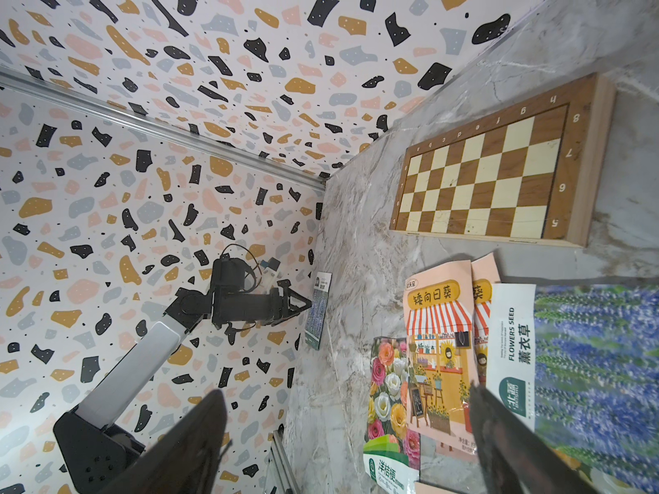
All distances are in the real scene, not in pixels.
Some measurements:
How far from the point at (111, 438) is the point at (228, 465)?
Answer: I get 45.4 centimeters.
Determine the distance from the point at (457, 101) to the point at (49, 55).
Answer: Close to 78.7 centimeters.
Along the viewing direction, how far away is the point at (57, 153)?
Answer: 71.1 centimeters.
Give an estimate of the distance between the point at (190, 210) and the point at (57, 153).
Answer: Roughly 30.4 centimeters.
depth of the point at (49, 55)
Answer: Approximately 59.1 centimeters.
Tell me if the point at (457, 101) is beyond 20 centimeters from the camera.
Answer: Yes
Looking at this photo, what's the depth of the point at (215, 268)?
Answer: It's 61.4 centimeters away.
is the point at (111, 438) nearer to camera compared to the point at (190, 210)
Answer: Yes
